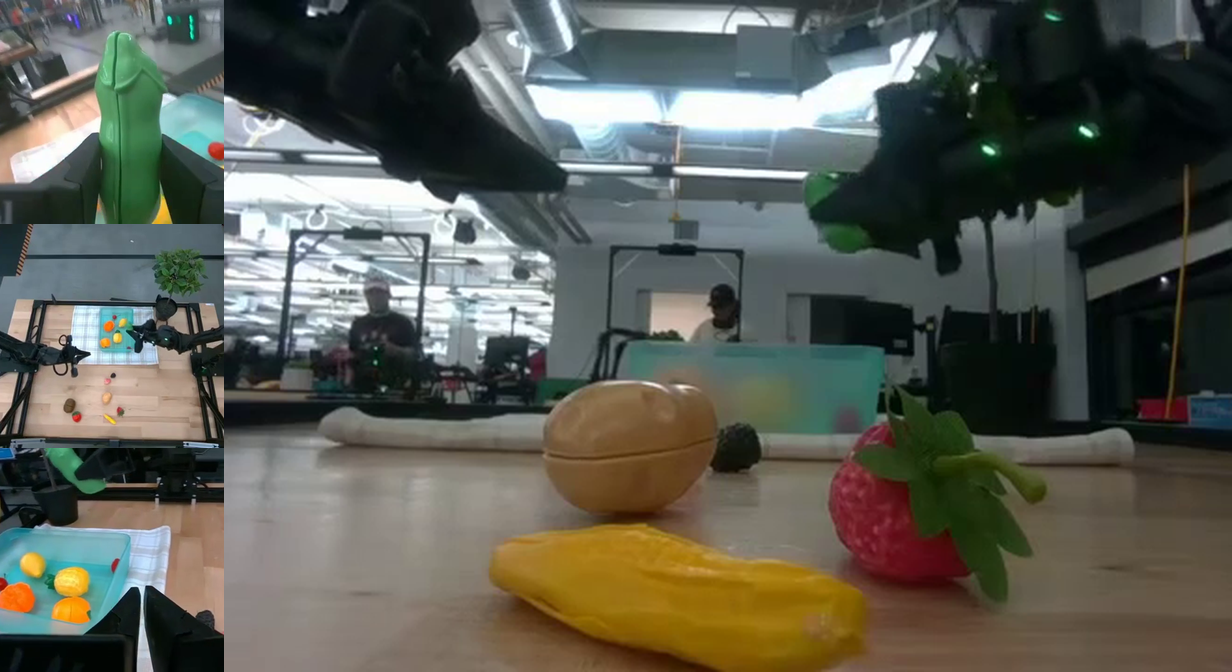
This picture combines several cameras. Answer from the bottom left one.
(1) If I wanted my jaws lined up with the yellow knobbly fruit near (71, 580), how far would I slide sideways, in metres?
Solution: left: 0.088 metres
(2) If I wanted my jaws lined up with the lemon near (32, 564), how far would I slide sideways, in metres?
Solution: left: 0.171 metres
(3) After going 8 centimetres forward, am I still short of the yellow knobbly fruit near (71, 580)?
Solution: yes
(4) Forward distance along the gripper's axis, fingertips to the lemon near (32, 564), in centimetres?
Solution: about 23.2 centimetres
